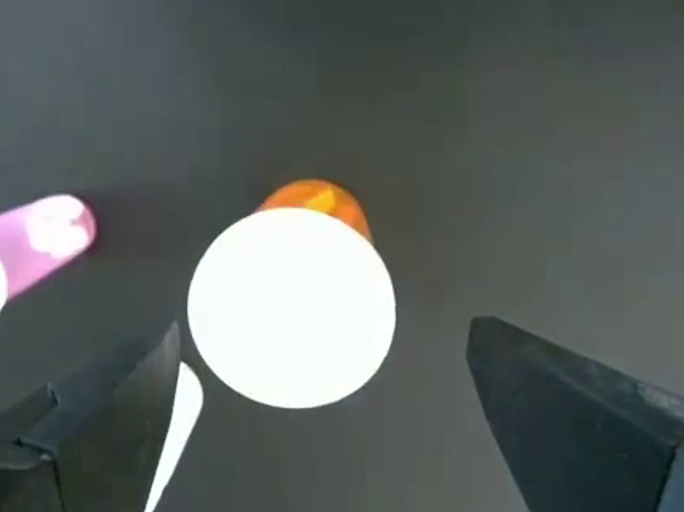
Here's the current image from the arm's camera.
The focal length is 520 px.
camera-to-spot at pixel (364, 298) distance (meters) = 0.104
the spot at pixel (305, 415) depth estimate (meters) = 0.196
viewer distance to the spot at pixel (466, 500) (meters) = 0.204
